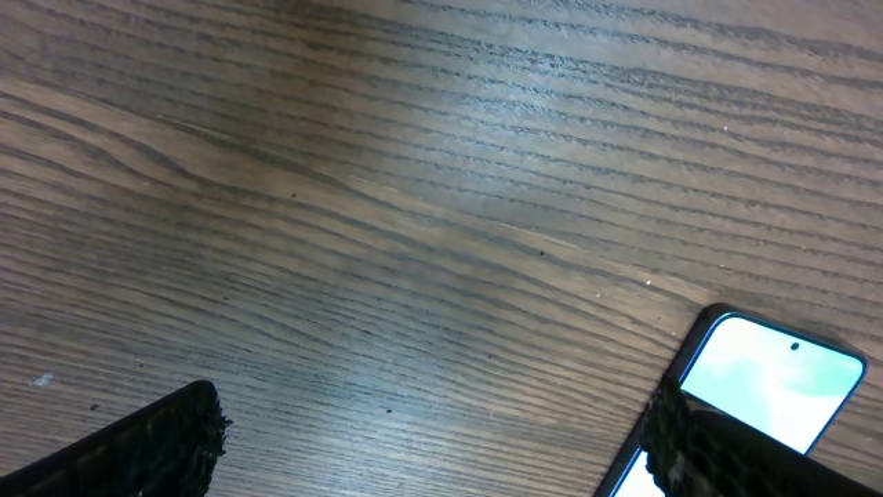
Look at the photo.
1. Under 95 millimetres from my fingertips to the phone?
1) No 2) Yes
1
